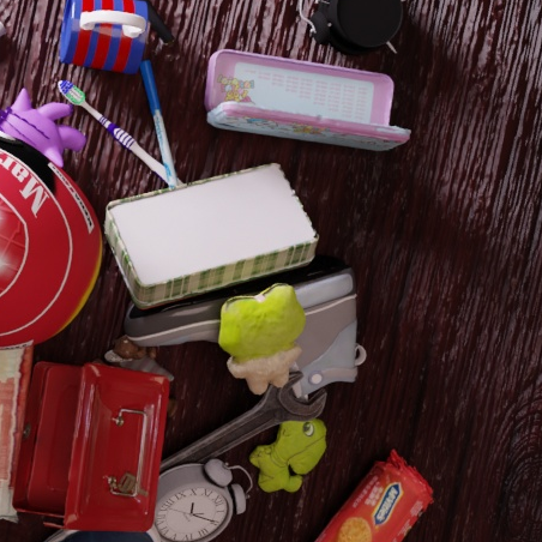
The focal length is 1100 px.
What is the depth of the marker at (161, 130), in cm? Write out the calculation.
Opposite edges: (144, 59), (173, 187)
Real size across the line of sight ≈ 13.9 cm
Size in pixels = √((173 − 144)² + (187 − 59)²) = 131 px
Distance from the camera = focal length × real size ÷ size in pixels = 1100 × 13.9 ÷ 131 = 116.7 cm
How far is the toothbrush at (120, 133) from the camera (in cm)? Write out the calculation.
Opposite edges: (57, 83), (171, 183)
Real size across the line of sight ≈ 16.1 cm
Size in pixels = √((171 − 57)² + (183 − 83)²) = 152 px
Distance from the camera = focal length × real size ÷ size in pixels = 1100 × 16.1 ÷ 152 = 116.5 cm
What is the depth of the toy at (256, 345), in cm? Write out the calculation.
Opposite edges: (261, 291), (261, 394)
Real size across the line of sight ≈ 10.4 cm
Size in pixels = 394 − 291 = 103 px
Distance from the camera = focal length × real size ÷ size in pixels = 1100 × 10.4 ÷ 103 = 111.1 cm
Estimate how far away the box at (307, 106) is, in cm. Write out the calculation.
Opposite edges: (204, 100), (409, 132)
Real size across the line of sight ≈ 22.1 cm
Size in pixels = √((409 − 204)² + (132 − 100)²) = 207 px
Distance from the camera = focal length × real size ÷ size in pixels = 1100 × 22.1 ÷ 207 = 117.4 cm
